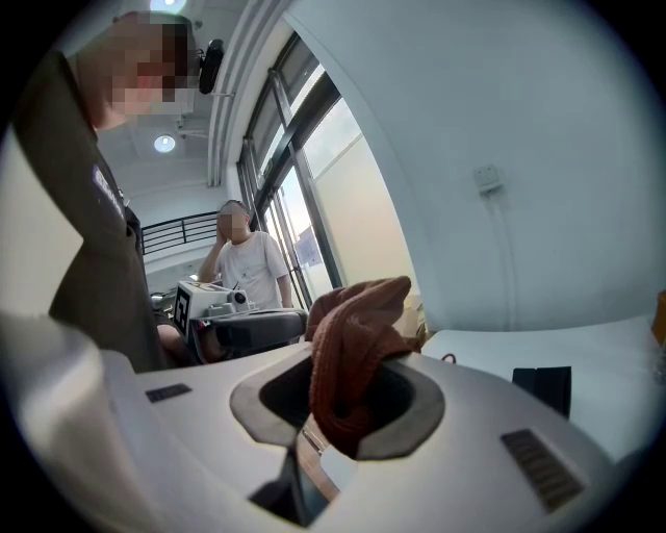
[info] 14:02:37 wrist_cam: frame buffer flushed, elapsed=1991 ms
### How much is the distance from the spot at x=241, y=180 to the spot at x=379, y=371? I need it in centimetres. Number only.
472

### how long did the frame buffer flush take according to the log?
it took 1991 ms.

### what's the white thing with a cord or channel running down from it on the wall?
it looks like a power outlet.

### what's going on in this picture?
a fisheye view of a bright room shows a gripper up close with a bunched cloth by it, and two people with blurred faces near tall windows.

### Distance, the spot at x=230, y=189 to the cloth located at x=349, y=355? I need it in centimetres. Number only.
463

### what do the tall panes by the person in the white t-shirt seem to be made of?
glass in dark frames

